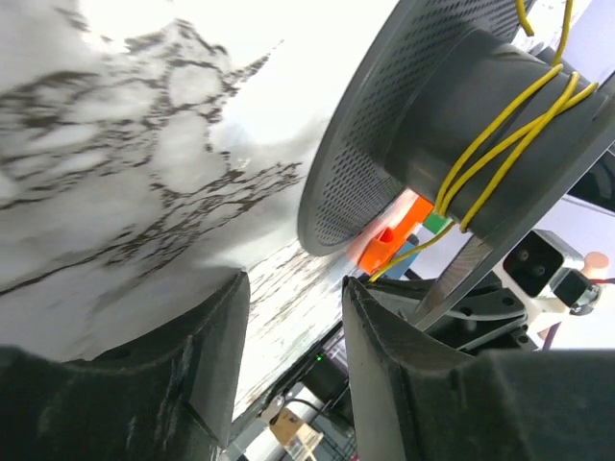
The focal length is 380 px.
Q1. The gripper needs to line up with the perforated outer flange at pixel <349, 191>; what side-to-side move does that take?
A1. right 2.5 centimeters

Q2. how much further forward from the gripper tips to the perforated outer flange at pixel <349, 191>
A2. approximately 5.0 centimeters

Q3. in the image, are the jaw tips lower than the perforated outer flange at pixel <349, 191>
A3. yes

